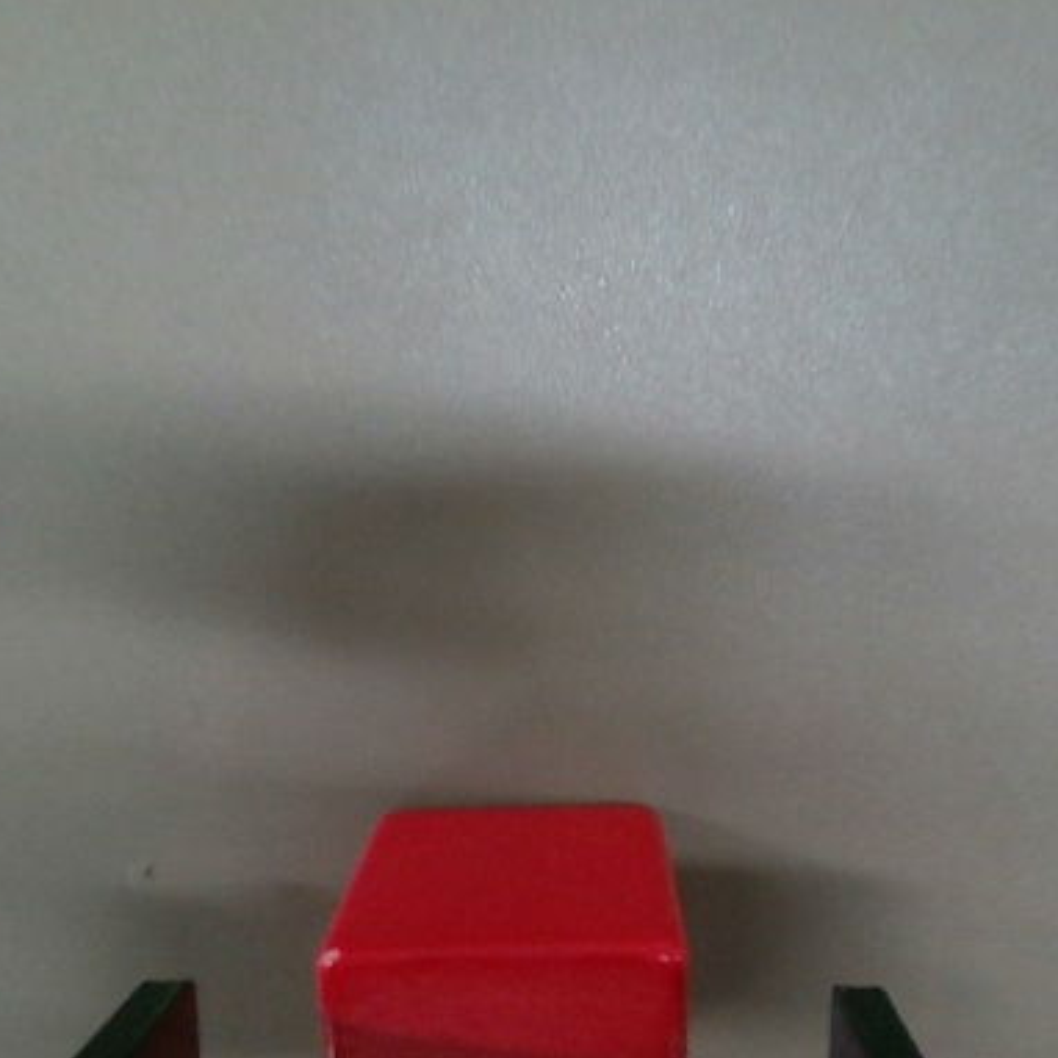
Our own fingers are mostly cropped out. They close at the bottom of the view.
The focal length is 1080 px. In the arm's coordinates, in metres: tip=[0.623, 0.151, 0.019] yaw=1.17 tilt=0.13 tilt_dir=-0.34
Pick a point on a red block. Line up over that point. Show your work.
Red block: at (505, 951)
Going straight down, the gripper lands at: (517, 1010)
Gap right in the image ≈ 0.000 m
Gap up in the image ≈ 0.027 m
Image right, in the arm's axes = (cos(yaw), sin(yaw)) = (cos(1.17), sin(1.17)) = (0.390, 0.921)
Image up, in the arm's axes = (-sin(yaw), cos(yaw)) = (-0.921, 0.390)
Move = gap right × image right + gap up × image up = 0.000 × (0.390, 0.921) + 0.027 × (-0.921, 0.390) = (-0.025, 0.011) m
Goal = tip + move = (0.623, 0.151) + (-0.025, 0.011) = (0.598, 0.162) m
Length of the move = √((-0.025)² + 0.011²) = 0.027 m
Lined up already (within 0.02 m)? 0.027 ≥ 0.02, so no
